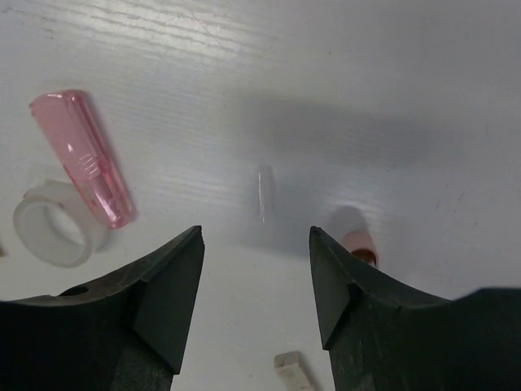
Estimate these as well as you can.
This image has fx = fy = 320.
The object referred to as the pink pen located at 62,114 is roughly 3.2 in long.
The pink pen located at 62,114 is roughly 1.1 in across.
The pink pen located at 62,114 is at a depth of 6.5 in.
